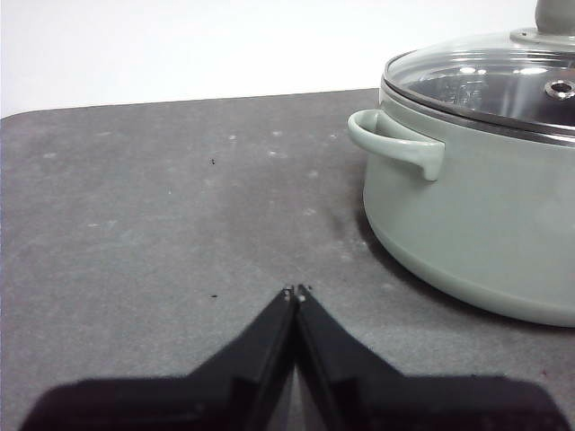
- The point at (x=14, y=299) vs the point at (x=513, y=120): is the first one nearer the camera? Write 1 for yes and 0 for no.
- 0
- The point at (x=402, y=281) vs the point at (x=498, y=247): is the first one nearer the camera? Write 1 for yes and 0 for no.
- 0
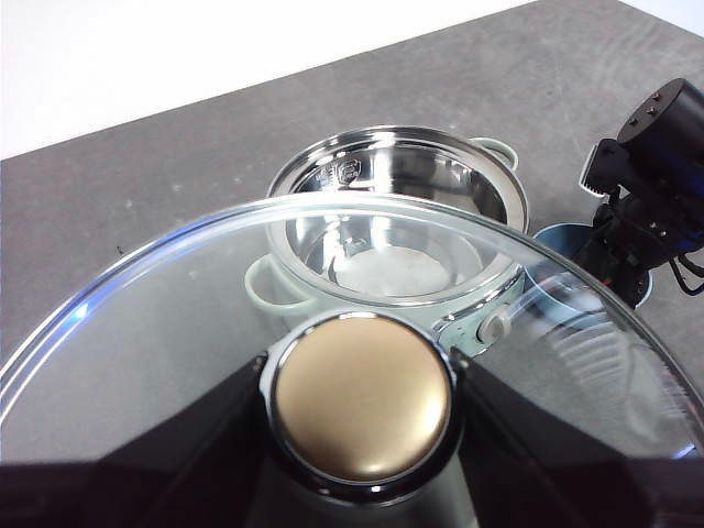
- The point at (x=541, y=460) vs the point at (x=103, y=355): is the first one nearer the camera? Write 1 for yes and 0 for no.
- 1
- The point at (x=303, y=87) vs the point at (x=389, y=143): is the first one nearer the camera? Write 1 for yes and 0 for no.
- 0
